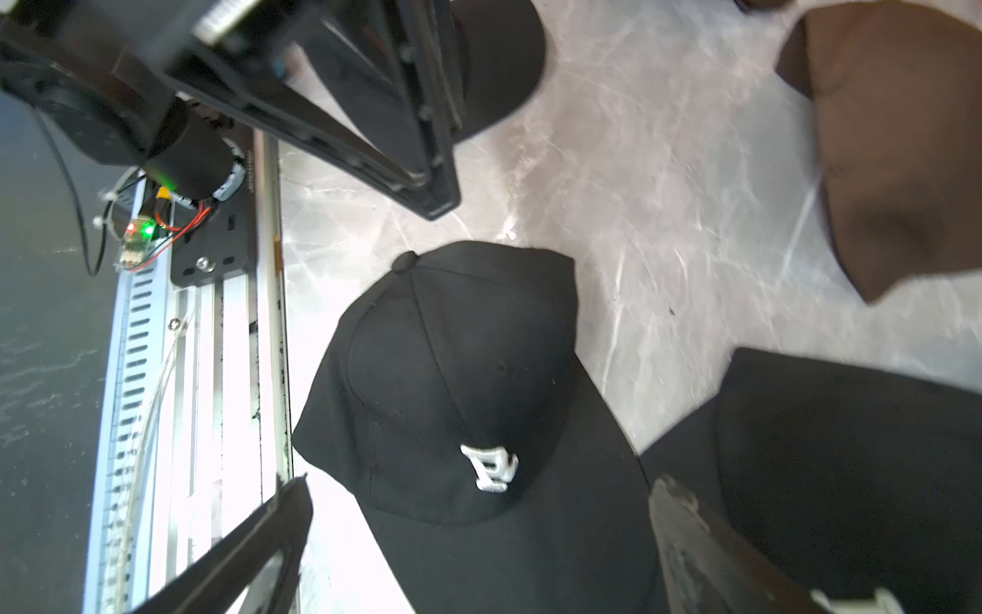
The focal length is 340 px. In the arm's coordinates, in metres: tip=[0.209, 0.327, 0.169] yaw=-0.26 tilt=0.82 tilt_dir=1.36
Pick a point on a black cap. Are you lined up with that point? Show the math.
Black cap: at (458, 420)
Where the gripper would land if lowered vertically: (491, 470)
Error right in the image ≈ -0.015 m
Error up in the image ≈ 0.021 m
Image right, in the arm's axes = (cos(yaw), sin(yaw)) = (cos(-0.26), sin(-0.26)) = (0.966, -0.257)
Image up, in the arm's axes = (-sin(yaw), cos(yaw)) = (0.257, 0.966)
Move = error right · image right + error up · image up = -0.015 · (0.966, -0.257) + 0.021 · (0.257, 0.966) = (-0.009, 0.024) m
Goal = tip + move = (0.209, 0.327) + (-0.009, 0.024) = (0.200, 0.351) m
Distance to move = √((-0.009)² + 0.024²) = 0.026 m
Lined up (within 0.02 m)? 0.026 ≥ 0.02, so no
